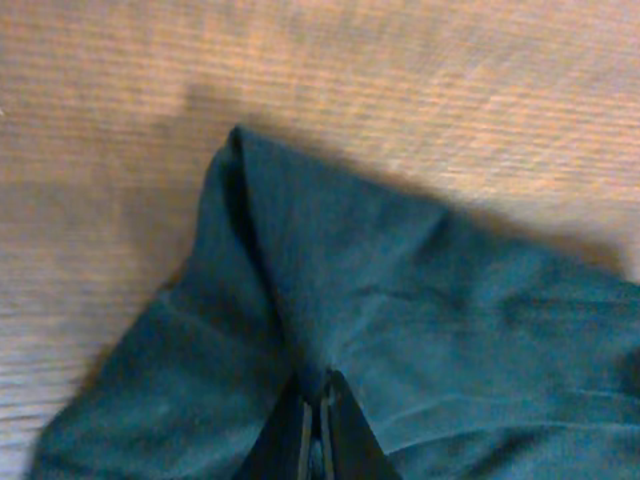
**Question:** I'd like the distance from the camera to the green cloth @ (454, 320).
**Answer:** Roughly 12.4 cm

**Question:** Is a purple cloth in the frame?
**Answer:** No

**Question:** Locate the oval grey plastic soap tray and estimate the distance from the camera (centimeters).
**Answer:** Not in view

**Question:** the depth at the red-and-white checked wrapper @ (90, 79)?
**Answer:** Not in frame

